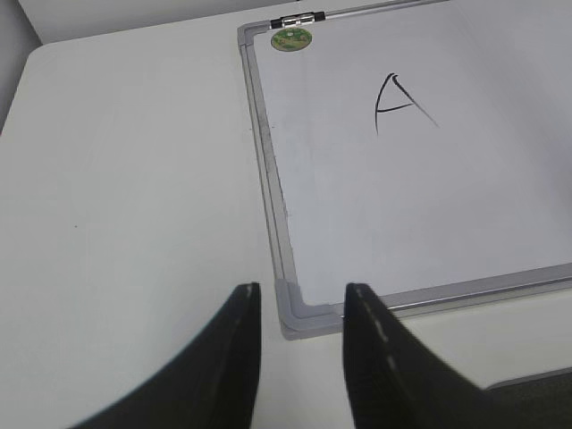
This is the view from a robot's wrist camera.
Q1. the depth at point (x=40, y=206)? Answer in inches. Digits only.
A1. 17.8

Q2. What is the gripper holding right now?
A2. The gripper isn't holding anything.

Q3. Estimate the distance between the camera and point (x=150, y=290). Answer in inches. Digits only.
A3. 15.0

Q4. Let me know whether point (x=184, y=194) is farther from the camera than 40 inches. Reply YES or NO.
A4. NO

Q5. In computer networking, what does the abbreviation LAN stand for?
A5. Local area network

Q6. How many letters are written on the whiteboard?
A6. One

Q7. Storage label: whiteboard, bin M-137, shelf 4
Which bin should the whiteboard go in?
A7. The whiteboard should go in bin M-137.

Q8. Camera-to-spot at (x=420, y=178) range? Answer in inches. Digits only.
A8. 16.8

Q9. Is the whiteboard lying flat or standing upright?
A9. Lying flat

